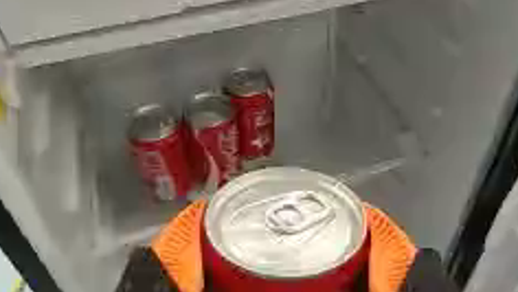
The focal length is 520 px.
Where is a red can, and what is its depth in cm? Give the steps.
Location: (156, 130)
Edge pixels: (137, 160), (187, 143)
Span in pixels = √((187 - 137)² + (160 - 143)²) = 53 px
True span ≈ 5.3 cm
Distance from the camera = focal length × true span / span in pixels = 520 × 5.3 / 53 = 52.0 cm
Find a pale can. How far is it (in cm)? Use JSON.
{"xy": [249, 86], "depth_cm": 57.6}
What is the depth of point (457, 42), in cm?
51.1
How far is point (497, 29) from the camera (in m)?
0.455
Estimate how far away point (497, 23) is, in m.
0.452
